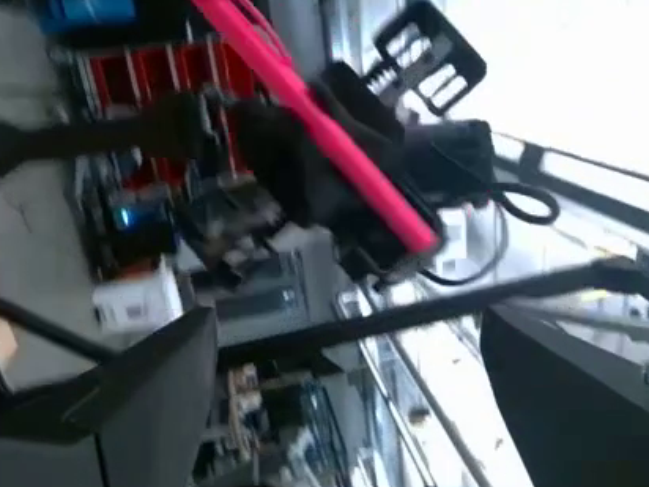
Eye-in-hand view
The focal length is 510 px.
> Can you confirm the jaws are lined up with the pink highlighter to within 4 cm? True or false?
true
